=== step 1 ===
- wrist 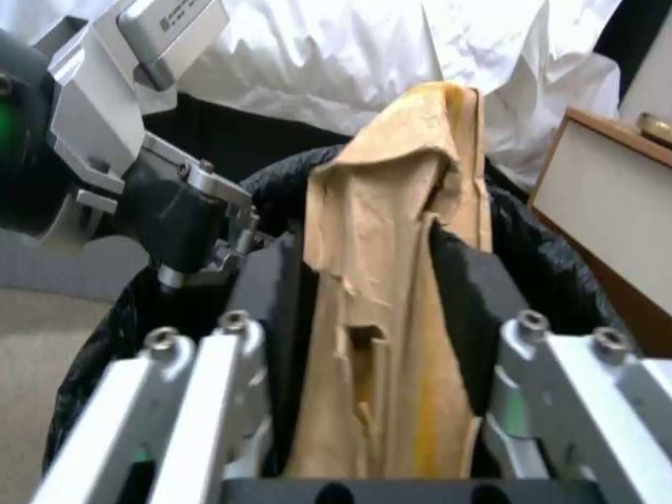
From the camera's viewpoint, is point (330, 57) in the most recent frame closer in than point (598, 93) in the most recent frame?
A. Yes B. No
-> A
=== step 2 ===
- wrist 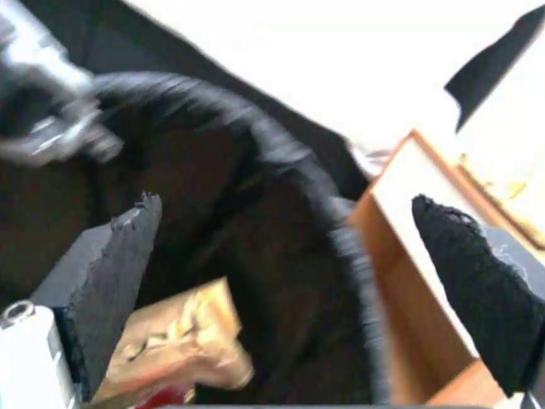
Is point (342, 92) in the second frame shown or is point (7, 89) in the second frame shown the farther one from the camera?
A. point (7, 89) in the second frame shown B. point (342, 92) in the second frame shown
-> B
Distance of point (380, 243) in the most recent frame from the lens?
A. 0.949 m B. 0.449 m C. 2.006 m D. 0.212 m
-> A
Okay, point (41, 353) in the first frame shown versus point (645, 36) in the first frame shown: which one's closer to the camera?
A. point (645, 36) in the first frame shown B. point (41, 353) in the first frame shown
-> B
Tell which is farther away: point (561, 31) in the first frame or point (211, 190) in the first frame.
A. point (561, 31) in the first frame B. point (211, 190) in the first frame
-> A
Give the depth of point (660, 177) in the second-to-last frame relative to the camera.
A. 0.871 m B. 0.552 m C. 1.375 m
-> B
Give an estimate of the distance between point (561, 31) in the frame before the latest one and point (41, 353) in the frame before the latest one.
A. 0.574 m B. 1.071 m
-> B
